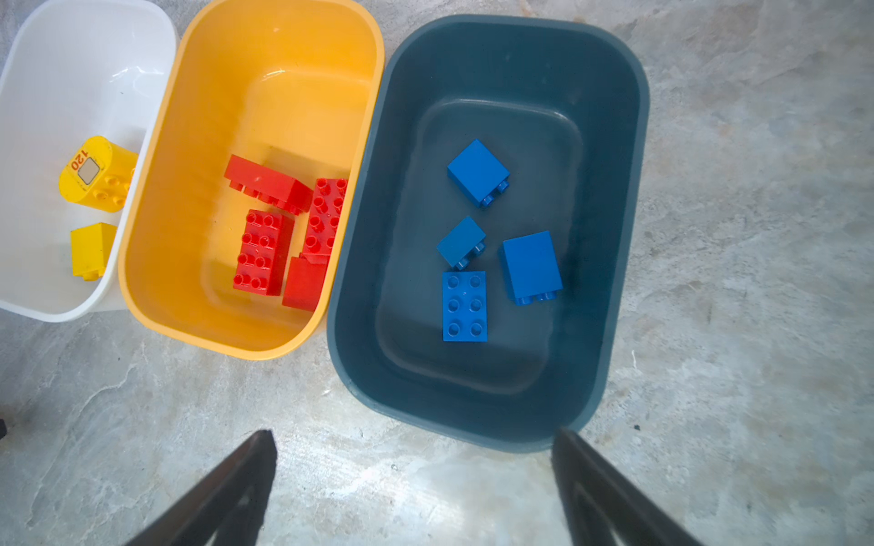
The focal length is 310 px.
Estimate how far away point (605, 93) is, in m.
0.204
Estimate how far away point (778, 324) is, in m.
0.213
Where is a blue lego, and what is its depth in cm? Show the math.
Pixel: (478, 171)
Edges: (459, 154), (498, 194)
Size in pixels = √((498 − 459)² + (194 − 154)²) = 56 px
Real size ≈ 4.2 cm
Depth = focal length × real size ÷ size in pixels = 310 × 4.2 ÷ 56 = 23.2 cm
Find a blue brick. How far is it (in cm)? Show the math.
Pixel: (529, 262)
Edges: (523, 237), (538, 300)
Size in pixels = √((538 − 523)² + (300 − 237)²) = 65 px
Real size ≈ 4.3 cm
Depth = focal length × real size ÷ size in pixels = 310 × 4.3 ÷ 65 = 20.5 cm
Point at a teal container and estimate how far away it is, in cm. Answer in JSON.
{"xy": [535, 86], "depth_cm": 23.3}
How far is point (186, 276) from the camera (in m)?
0.262
